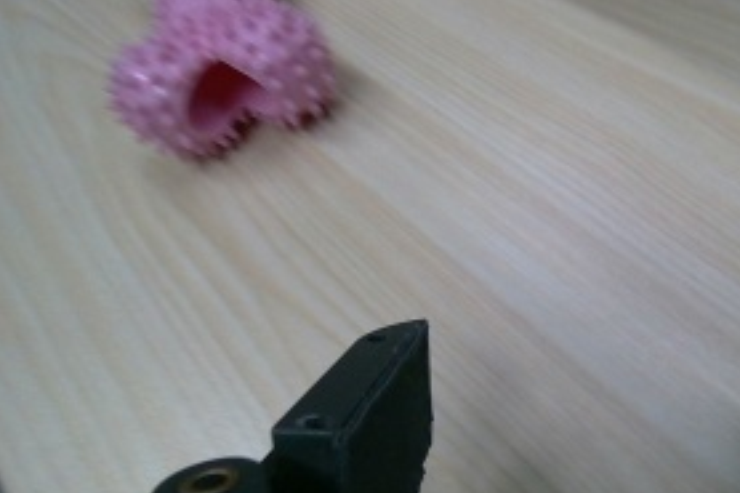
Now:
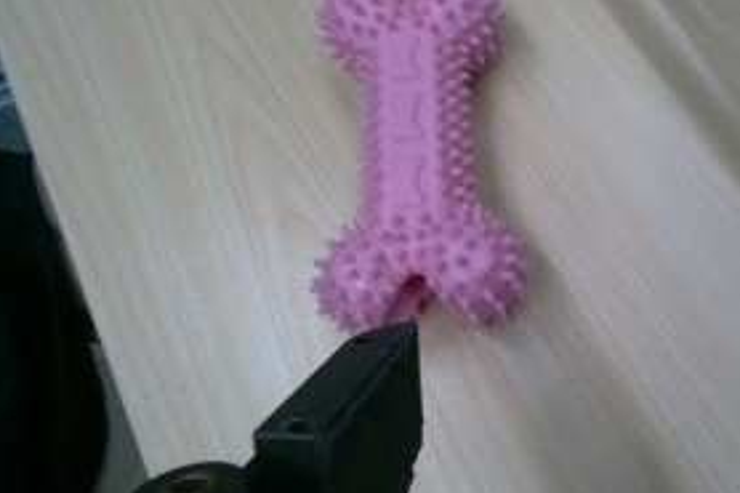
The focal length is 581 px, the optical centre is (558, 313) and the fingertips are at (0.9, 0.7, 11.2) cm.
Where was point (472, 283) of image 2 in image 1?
[278, 65]
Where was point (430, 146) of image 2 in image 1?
out of view
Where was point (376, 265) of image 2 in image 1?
[165, 50]
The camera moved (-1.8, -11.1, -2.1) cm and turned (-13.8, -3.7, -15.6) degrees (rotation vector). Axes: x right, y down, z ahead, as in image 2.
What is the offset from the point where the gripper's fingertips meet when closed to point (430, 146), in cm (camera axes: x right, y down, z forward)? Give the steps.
In image 1: out of view, so can't triangulate
Depth ≈ 16.2 cm
Right of the camera = (x - centre x) · depth / focal length = (430 - 558) · 16.2 / 581 = -3.6 cm
Down from the camera = (y - centre y) · depth / focal length = (146 - 313) · 16.2 / 581 = -4.7 cm
Offset = (right, down, depth) - fingertips = (-3.6, -4.7, 16.2) - (0.9, 0.7, 11.2) = (-4.5, -5.4, 5.0) cm
Between the fingers? no
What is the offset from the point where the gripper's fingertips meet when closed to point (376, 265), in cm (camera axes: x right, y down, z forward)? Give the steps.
In image 1: (165, 50)
Lens distortion: small
Without the rotation = (165, 50) rotated by (13.8, 3.7, 15.6) degrees = (269, -239)
Parallax in y = -239 - 265 = -504 px
Pixels from centre = -239 - 313 = -552 px
Depth = (focal length · move down - pixels from centre · move ahead) / parallax = (581 · (-11.1) - (-552) · (-2.1)) / (-504) = (-6449.1 - 1159.2) / (-504) = -7608.3 / (-504) = 15.1 cm
Right of the camera = (x - centre x) · depth / focal length = (376 - 558) · 15.1 / 581 = -4.7 cm
Down from the camera = (y - centre y) · depth / focal length = (265 - 313) · 15.1 / 581 = -1.2 cm
Offset = (right, down, depth) - fingertips = (-4.7, -1.2, 15.1) - (0.9, 0.7, 11.2) = (-5.6, -1.9, 3.9) cm
Between the fingers? no
